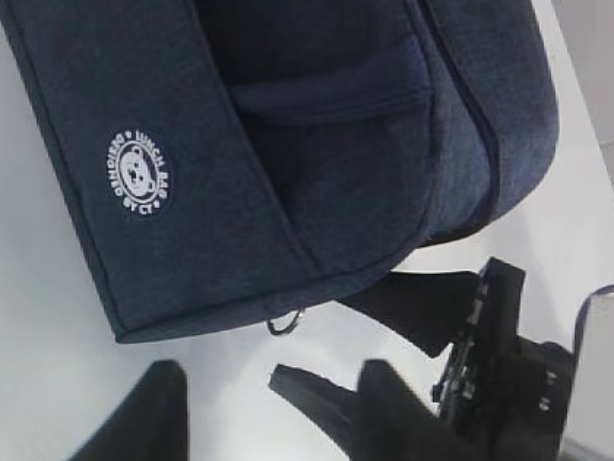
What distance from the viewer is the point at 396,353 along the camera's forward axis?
35.8 centimetres

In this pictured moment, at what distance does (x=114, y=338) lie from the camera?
246 millimetres

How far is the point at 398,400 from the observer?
10.1 centimetres

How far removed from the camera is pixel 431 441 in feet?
0.299
